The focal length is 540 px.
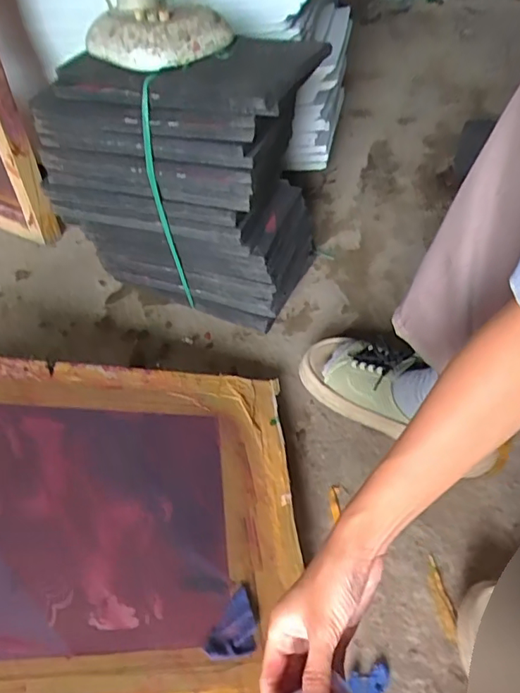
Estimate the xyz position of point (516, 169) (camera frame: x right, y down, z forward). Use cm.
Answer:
(20.1, -13.8, 41.8)

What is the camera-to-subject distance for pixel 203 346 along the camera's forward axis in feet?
2.529

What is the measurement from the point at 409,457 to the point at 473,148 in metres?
0.957

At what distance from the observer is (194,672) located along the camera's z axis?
0.437m

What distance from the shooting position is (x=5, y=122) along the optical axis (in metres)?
0.801

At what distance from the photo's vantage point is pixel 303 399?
0.694m

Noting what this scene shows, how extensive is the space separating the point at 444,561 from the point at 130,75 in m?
0.650

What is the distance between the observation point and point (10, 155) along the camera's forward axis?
846mm

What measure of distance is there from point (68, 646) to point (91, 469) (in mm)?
156

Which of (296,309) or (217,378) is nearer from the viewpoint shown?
(217,378)

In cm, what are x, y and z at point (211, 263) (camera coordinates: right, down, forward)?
(-6.6, -11.1, 71.9)

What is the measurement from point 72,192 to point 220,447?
1.295 feet

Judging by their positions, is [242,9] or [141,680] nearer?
[141,680]

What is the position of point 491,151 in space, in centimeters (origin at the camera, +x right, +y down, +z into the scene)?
(18.8, -15.9, 43.5)

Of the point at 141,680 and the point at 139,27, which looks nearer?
the point at 141,680

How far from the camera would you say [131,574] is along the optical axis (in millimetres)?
476

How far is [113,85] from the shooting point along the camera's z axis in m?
0.624

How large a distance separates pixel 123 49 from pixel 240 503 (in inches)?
20.52

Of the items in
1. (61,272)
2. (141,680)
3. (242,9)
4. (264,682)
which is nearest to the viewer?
(264,682)

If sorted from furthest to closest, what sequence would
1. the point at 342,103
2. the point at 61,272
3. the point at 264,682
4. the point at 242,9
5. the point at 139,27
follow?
the point at 342,103 > the point at 61,272 > the point at 242,9 > the point at 139,27 > the point at 264,682

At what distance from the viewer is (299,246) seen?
0.808m

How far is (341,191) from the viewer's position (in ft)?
3.399

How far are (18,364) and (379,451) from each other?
0.422m
